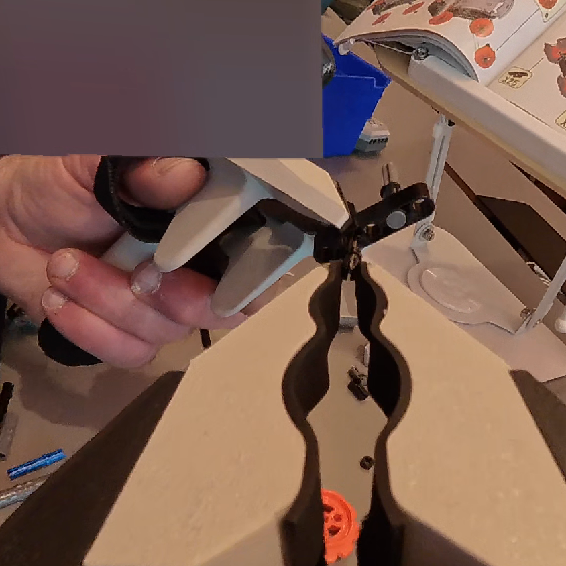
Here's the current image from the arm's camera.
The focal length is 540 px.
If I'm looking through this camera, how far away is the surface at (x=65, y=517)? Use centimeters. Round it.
It's roughly 7 centimeters from the lens.
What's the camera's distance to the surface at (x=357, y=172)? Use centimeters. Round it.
Maybe 66 centimeters.
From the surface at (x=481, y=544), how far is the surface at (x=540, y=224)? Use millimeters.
Just about 717 millimeters.
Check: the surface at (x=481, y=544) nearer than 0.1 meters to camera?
Yes.
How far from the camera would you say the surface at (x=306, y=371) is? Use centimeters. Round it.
Estimated at 10 centimeters.
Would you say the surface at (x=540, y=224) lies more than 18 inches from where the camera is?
Yes.
